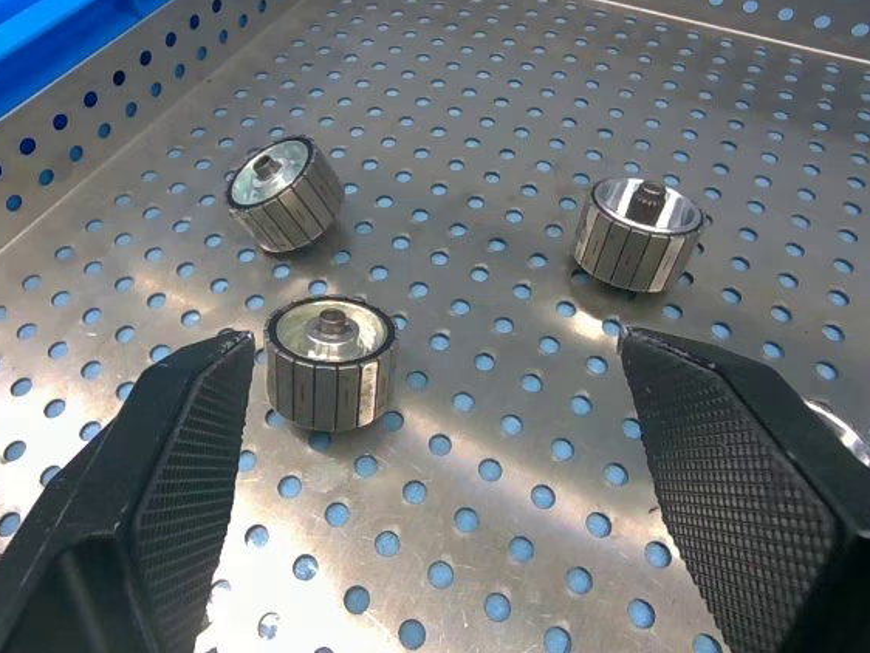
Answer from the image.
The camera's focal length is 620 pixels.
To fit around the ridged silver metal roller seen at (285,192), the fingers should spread 1.5 inches.
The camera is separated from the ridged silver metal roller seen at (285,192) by 8.4 inches.
